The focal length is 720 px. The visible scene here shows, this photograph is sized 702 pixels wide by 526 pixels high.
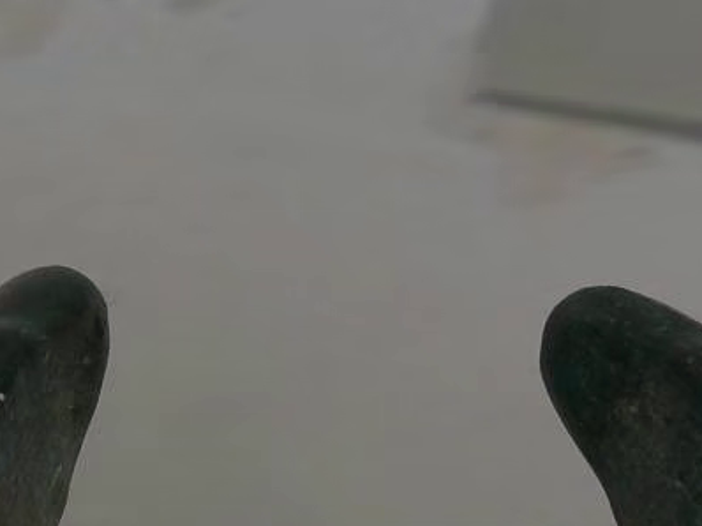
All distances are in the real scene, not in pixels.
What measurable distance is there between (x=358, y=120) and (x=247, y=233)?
8.6cm

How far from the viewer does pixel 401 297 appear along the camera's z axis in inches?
16.00

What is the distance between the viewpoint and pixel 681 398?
0.254ft

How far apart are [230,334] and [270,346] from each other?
0.025 meters

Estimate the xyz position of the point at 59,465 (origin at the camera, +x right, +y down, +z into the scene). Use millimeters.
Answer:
(-35, 24, 83)

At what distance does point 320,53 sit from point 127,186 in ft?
0.404

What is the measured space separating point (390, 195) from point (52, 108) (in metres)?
0.180

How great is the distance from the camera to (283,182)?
37.3 centimetres

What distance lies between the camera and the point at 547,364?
106mm

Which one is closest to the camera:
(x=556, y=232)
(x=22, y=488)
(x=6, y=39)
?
(x=22, y=488)

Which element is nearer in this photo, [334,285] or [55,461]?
[55,461]

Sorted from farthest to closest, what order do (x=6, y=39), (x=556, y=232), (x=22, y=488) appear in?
(x=556, y=232) > (x=6, y=39) > (x=22, y=488)

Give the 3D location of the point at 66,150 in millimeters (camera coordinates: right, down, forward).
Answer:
(-149, -59, 362)

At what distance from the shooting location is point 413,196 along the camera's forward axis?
0.379 m

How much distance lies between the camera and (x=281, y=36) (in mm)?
339

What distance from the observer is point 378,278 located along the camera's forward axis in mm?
401

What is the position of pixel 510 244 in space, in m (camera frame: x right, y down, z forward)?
(0.084, -0.010, 0.393)

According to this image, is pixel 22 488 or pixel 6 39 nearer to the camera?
pixel 22 488

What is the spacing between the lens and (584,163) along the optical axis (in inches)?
14.66

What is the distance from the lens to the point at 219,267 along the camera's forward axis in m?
0.395

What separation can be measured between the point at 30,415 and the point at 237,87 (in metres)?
0.298

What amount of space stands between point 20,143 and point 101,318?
305 millimetres

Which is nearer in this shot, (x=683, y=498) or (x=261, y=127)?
(x=683, y=498)
